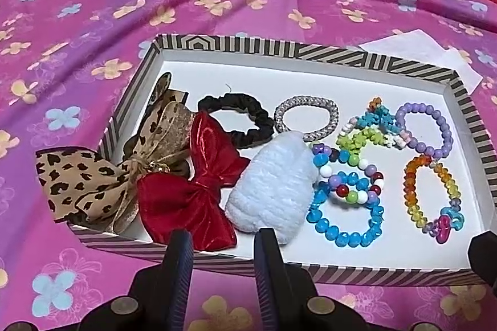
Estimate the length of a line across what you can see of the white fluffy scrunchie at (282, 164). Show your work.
Real size ≈ 4.7 cm
Opposite edges: (243, 172), (312, 196)
Apparent size = √((312 - 243)² + (196 - 172)²) = 73 px
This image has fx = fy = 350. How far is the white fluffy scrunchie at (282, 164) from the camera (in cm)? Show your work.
Depth = focal length · real size / apparent size = 350 · 4.7 / 73 = 22.5 cm
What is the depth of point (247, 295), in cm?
22.0
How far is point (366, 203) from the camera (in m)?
0.254
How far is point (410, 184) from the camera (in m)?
0.267
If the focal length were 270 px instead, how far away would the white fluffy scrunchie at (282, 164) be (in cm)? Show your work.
Depth = focal length · real size / apparent size = 270 · 4.7 / 73 = 17.4 cm
